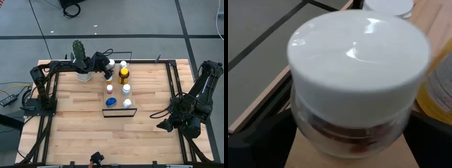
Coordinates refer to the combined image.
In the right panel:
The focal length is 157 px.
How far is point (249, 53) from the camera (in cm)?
145.4
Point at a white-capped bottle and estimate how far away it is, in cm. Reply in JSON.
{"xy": [356, 82], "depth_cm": 5.5}
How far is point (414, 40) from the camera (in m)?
0.065
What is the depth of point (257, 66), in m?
1.376
